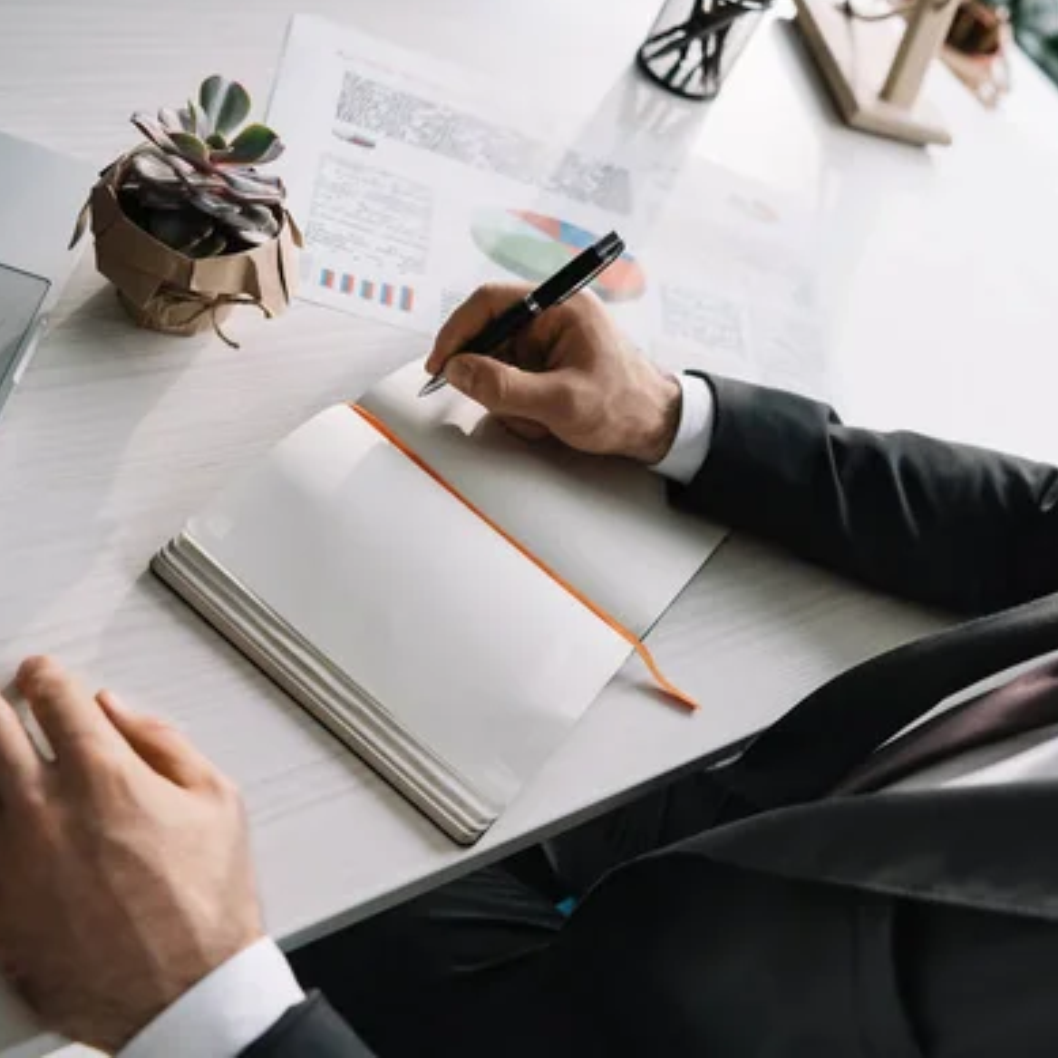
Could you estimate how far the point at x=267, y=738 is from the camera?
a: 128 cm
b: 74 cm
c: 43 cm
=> b
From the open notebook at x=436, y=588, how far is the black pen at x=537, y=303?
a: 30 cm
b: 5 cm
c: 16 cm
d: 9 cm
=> c
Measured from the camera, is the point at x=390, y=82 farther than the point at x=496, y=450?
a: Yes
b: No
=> a
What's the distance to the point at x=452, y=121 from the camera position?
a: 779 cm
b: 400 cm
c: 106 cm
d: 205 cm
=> c
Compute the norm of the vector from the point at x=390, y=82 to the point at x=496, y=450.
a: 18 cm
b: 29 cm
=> b
